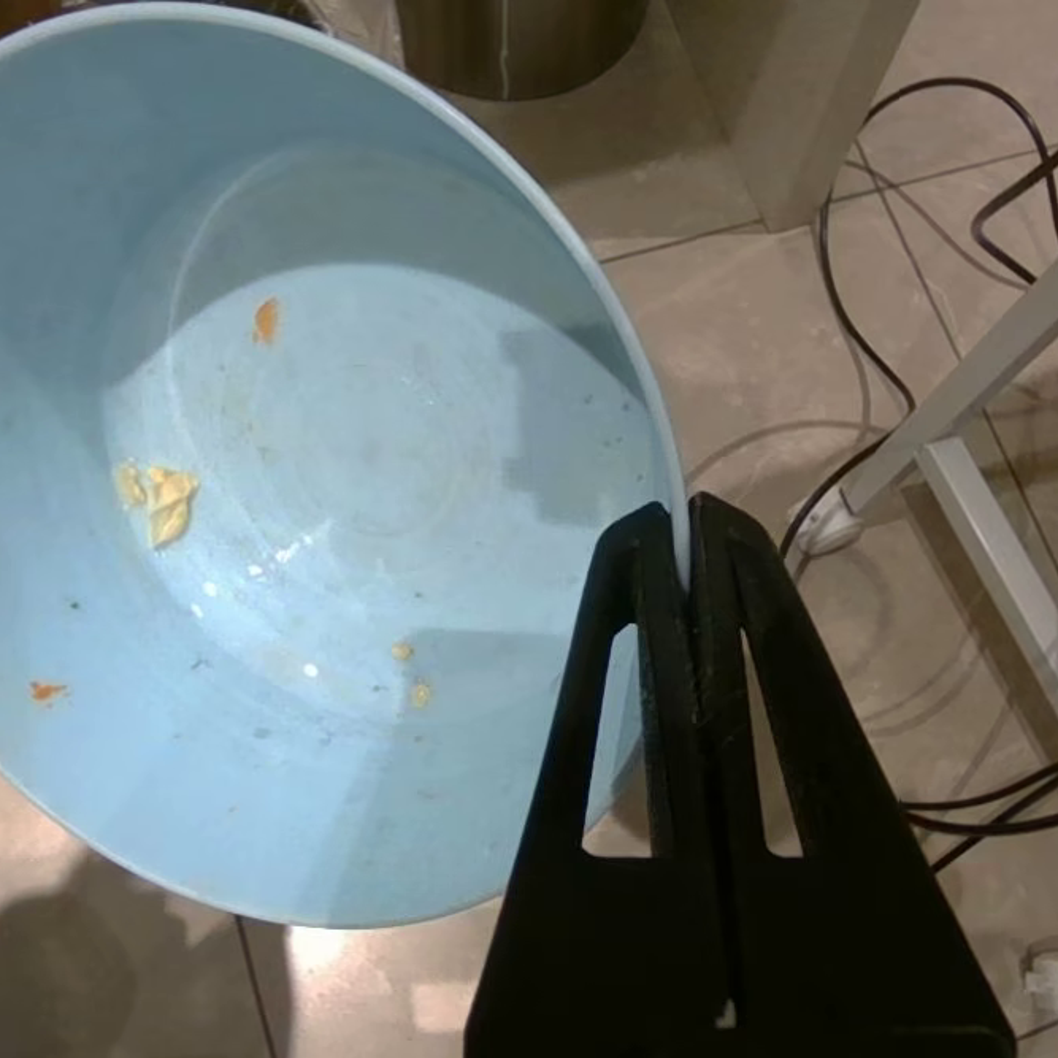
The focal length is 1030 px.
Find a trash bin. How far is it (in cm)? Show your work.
Location: (500, 49)
Edges: (403, 49), (627, 49)
Size in the image = 627 - 403 = 224 px
Real size ≈ 17.6 cm
Depth = focal length × real size / size in the image = 1030 × 17.6 / 224 = 80.9 cm
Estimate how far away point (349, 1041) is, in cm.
61.3
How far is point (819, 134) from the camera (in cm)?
70.0
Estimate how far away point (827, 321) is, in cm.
78.4
